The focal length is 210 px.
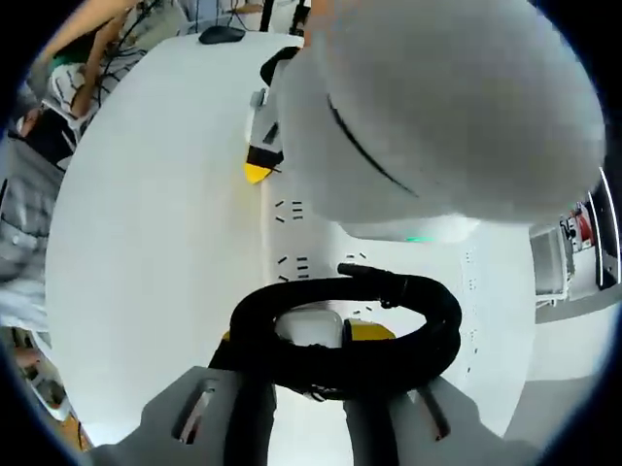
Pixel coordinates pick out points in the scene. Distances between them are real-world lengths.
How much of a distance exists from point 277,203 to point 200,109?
18.0 cm

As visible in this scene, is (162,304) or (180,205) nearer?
(162,304)

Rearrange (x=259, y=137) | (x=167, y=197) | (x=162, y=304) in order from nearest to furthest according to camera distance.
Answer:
(x=259, y=137) → (x=162, y=304) → (x=167, y=197)

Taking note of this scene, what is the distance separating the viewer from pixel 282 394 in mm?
146

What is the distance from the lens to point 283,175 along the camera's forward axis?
16.8cm

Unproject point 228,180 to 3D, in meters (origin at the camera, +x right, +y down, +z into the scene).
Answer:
(-0.079, -0.053, 0.189)

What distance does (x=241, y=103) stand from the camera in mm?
220

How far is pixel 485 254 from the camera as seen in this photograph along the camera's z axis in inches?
11.03

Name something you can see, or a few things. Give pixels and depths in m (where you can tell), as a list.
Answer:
- strip (292, 244): 0.157 m
- cable coil (428, 312)
- black mouse (223, 33)
- charger (309, 325)

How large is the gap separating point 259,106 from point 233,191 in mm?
113

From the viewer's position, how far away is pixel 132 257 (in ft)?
0.465

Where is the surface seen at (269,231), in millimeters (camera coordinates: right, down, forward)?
(-31, -2, 163)

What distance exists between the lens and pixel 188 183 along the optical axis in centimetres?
17.6

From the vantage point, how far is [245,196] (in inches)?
7.44

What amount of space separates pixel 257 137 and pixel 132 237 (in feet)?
0.516

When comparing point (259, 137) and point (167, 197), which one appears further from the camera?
point (167, 197)

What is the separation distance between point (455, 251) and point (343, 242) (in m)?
0.211

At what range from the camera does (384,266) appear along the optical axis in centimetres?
20.8
